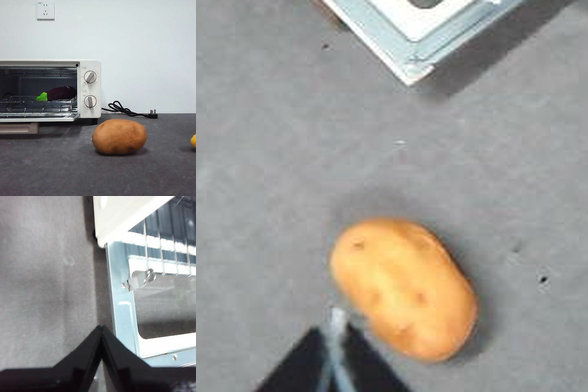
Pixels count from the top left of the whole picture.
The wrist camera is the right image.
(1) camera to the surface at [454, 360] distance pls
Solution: The estimated depth of the surface at [454, 360] from the camera is 47.9cm.
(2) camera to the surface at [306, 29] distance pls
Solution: The estimated depth of the surface at [306, 29] from the camera is 55.9cm.
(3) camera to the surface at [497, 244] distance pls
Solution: The estimated depth of the surface at [497, 244] from the camera is 50.8cm.
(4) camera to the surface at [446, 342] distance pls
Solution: The estimated depth of the surface at [446, 342] from the camera is 44.1cm.
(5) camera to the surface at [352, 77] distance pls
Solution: The estimated depth of the surface at [352, 77] from the camera is 54.7cm.
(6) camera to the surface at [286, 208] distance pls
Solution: The estimated depth of the surface at [286, 208] from the camera is 50.8cm.
